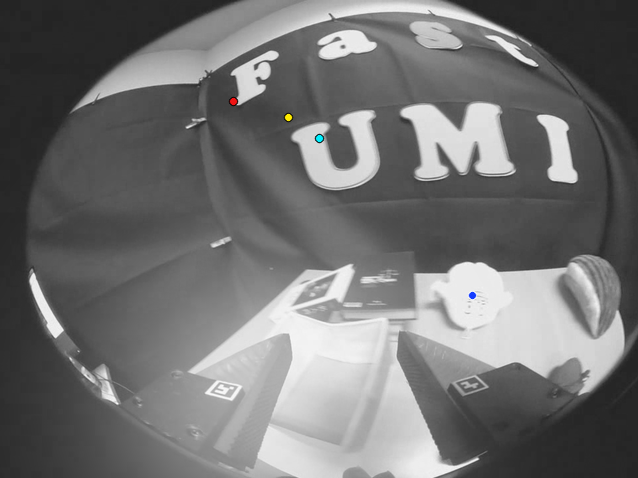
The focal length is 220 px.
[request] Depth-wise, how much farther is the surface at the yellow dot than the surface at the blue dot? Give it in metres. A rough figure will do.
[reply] About 0.37 m further away.
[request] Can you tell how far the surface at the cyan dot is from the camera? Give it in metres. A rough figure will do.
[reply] It's about 0.72 m away.
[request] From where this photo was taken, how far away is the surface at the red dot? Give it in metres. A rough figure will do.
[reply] About 0.78 m.
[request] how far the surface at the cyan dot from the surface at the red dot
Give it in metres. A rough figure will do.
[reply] Just about 0.55 m.
